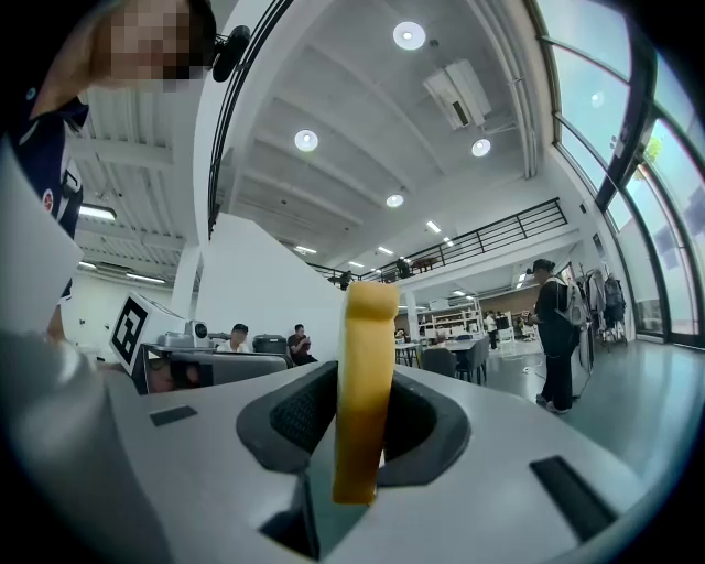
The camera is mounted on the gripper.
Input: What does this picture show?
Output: It shows a wide-angle view from my gripper, with a yellow object between its jaws and a large, bright room with people in the background.
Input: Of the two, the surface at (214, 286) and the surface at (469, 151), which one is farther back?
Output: the surface at (469, 151)
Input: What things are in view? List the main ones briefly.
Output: Yellow object, gripper, people, black-and-white marker, chairs, clothes rack, windows, ceiling lights, railing.
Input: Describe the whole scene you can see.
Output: A yellow, elongated object stands upright between the dark pads of my gripper, in a bright, high-ceilinged indoor space. Several people are around, some seated in the background and one standing on the right with a backpack, near a rack of hanging clothes. Tall windows line the right side, and an upper level with a dark railing runs across the back.
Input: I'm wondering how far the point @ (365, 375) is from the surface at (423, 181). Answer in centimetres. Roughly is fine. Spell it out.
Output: six hundred thirty centimetres
